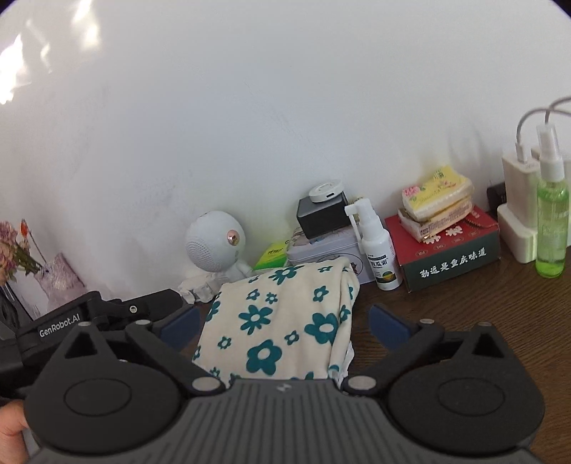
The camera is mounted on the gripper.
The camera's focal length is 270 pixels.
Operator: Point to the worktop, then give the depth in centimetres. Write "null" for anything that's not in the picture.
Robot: (500, 321), 15 centimeters
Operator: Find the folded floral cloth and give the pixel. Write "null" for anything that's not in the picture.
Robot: (282, 321)
